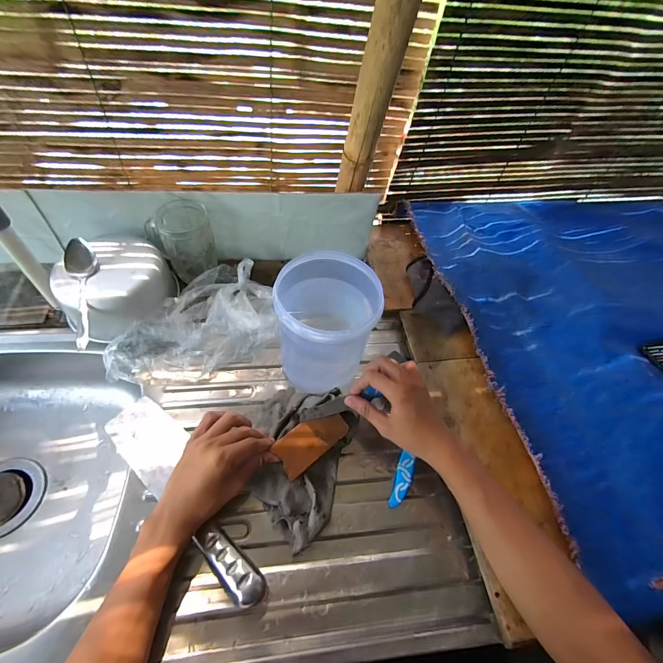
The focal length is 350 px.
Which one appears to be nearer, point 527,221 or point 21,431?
point 21,431

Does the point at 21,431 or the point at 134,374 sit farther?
the point at 21,431

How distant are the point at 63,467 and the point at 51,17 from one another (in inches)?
24.83

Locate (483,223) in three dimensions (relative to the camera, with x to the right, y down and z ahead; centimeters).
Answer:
(30.6, -21.8, 70.2)

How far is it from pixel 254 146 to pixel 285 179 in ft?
0.267

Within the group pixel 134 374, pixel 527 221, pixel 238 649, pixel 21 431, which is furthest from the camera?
pixel 527 221

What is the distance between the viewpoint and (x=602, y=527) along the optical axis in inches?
16.94

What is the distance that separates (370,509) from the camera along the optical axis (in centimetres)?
44.5

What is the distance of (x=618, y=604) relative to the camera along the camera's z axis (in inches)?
15.74

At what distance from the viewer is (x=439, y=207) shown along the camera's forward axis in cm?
72.0

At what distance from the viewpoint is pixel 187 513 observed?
0.369 meters

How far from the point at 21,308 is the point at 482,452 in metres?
0.718

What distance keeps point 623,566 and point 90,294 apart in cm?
73.2

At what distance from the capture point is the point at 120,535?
0.400m

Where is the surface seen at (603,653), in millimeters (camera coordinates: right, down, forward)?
(237, 279, 318)

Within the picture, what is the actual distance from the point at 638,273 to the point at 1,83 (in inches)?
42.67

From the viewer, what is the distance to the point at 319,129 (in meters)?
0.591

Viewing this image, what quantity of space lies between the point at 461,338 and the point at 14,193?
703 millimetres

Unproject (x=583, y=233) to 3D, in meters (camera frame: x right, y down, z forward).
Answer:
(0.518, -0.203, 0.722)

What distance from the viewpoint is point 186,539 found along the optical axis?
0.368m

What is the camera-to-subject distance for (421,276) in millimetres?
622

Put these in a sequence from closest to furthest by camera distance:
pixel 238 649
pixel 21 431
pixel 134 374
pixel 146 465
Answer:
pixel 238 649 < pixel 146 465 < pixel 134 374 < pixel 21 431

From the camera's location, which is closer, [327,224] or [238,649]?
[238,649]
